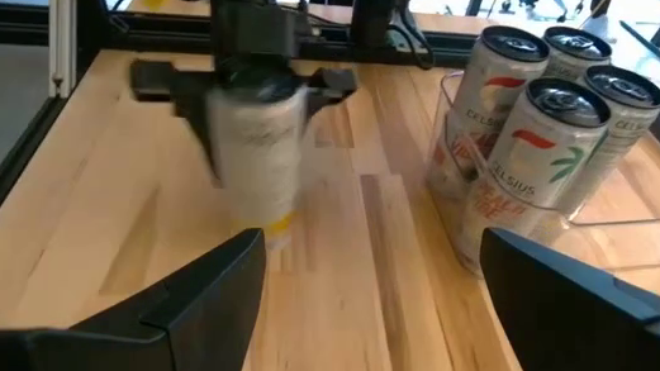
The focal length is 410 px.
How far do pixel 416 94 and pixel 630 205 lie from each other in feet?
0.906

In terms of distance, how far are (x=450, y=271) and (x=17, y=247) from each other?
0.355m

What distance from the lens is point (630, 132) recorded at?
27.2 cm

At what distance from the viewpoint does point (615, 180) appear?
460mm

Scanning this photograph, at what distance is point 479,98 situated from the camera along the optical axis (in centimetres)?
32.4

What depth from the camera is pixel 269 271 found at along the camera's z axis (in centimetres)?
34.0

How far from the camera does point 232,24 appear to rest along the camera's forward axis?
10.66 inches

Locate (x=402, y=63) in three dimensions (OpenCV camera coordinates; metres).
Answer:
(0.105, -0.177, 0.591)

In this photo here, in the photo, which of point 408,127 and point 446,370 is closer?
point 446,370

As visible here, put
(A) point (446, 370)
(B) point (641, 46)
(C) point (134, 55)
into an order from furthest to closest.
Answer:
(B) point (641, 46)
(C) point (134, 55)
(A) point (446, 370)

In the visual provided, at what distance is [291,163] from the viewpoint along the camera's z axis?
11.51 inches

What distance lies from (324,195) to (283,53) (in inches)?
6.42

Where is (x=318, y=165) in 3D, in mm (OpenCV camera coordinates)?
(-11, -21, 432)

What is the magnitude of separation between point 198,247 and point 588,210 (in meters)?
0.389

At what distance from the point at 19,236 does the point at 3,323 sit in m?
0.077

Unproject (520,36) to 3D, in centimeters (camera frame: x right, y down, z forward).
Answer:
(15.5, -12.2, 32.6)

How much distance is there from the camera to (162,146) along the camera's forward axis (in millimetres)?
428

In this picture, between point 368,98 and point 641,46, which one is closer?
point 368,98

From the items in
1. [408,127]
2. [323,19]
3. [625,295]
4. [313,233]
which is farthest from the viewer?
[323,19]

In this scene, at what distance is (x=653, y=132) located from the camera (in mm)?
532

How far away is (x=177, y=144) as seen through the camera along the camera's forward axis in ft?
1.417

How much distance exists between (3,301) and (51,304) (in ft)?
0.108

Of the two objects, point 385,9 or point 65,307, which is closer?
point 65,307
